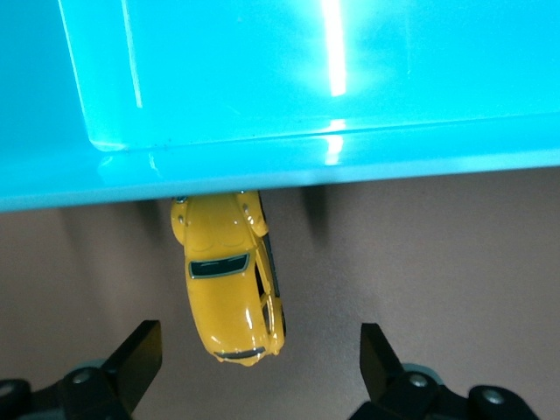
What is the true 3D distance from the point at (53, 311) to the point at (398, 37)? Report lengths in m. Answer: 0.250 meters
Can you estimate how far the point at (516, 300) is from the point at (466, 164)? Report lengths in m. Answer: 0.152 meters
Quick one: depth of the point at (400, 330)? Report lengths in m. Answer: 0.207 meters
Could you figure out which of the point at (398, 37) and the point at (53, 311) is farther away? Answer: the point at (53, 311)
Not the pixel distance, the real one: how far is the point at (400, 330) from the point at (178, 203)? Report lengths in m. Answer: 0.151 meters
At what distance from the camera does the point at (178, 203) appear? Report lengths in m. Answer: 0.174 meters
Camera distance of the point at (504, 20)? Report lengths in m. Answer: 0.164 meters
